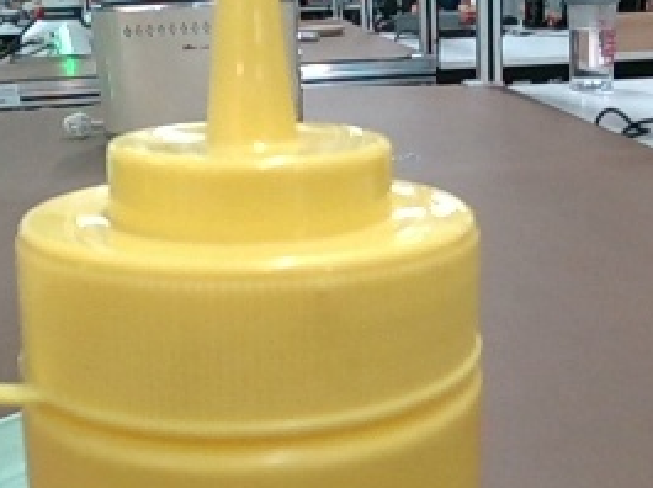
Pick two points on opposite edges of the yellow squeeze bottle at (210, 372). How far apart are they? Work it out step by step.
True span ~ 5.2 cm
Edges: (27, 376), (476, 368)
Apparent span = sqrt((476 - 27)**2 + (376 - 368)**2) = 449 px
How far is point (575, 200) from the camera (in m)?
0.840
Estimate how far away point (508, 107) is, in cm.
144.0
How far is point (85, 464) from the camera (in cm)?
10.6
